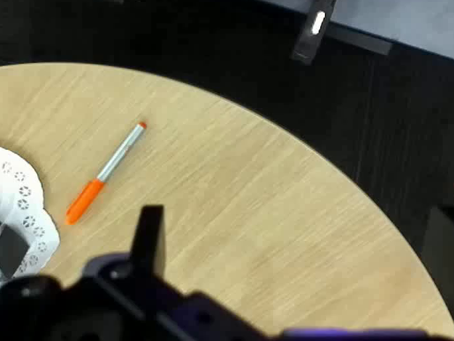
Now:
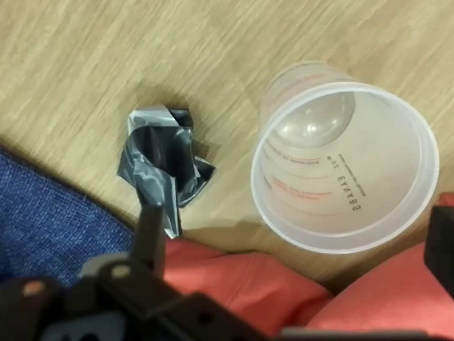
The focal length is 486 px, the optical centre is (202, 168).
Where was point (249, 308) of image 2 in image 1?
out of view
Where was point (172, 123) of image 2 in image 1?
out of view
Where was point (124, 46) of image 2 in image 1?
hidden
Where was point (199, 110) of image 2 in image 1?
out of view
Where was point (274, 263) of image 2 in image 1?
out of view
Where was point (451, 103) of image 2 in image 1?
out of view
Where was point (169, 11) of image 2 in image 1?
hidden
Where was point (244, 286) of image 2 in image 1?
out of view
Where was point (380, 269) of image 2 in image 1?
out of view
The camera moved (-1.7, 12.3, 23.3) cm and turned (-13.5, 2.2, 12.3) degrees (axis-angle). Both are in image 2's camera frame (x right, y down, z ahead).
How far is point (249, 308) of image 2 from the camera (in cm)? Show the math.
Same point in image 1: out of view, so can't triangulate
Depth by eye ≈ 36.7 cm
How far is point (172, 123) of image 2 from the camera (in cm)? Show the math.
Same point in image 1: out of view, so can't triangulate
Depth by eye ≈ 34.0 cm
